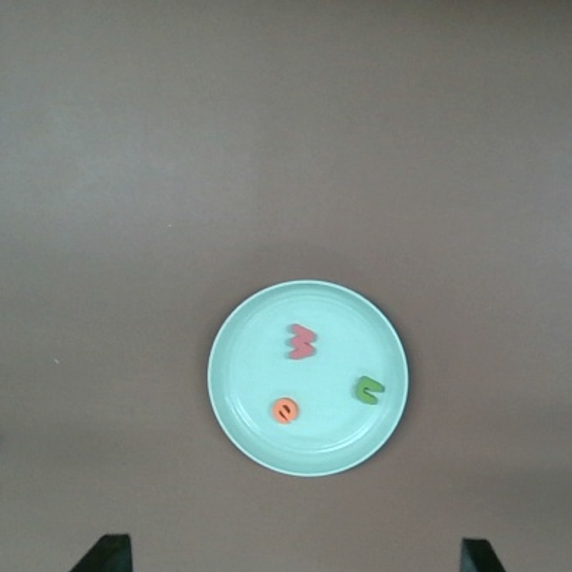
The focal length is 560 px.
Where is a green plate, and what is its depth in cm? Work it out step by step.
Position in the image: (334, 440)
Opposite edges: (208, 378), (408, 378)
Apparent span = 408 - 208 = 200 px
True span ~ 19.9 cm
Distance = focal length * true span / apparent span = 560 * 19.9 / 200 = 55.7 cm
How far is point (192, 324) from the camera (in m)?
0.572
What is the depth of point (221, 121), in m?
0.540
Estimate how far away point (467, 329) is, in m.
0.559
